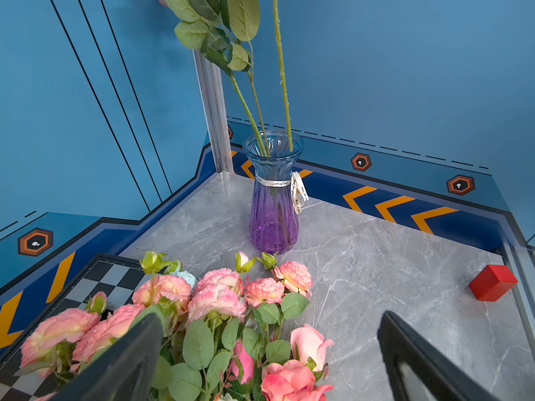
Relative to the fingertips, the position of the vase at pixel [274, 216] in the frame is higher.
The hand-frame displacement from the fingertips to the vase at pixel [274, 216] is 0.5cm right, 13.1cm down and 29.6cm forward.
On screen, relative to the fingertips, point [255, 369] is lower.
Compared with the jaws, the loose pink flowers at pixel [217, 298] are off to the left.
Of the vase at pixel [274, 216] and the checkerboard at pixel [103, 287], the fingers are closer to the vase.
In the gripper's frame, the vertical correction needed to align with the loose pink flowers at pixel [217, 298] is 14.9cm down.
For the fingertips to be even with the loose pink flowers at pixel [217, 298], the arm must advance 13.8cm.
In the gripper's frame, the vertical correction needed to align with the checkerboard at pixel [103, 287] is 21.8cm down.
